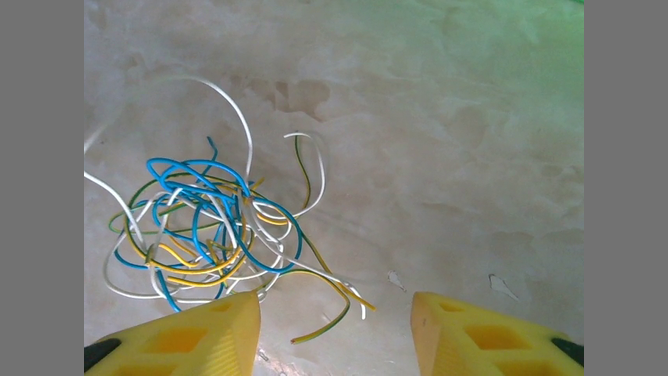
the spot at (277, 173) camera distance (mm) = 194
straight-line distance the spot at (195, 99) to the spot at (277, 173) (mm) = 89
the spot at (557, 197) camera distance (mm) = 159
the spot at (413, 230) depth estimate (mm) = 170
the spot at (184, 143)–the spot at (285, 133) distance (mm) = 74
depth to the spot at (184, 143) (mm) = 214
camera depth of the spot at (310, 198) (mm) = 186
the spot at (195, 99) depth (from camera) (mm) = 220
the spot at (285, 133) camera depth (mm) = 199
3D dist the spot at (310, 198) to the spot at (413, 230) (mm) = 62
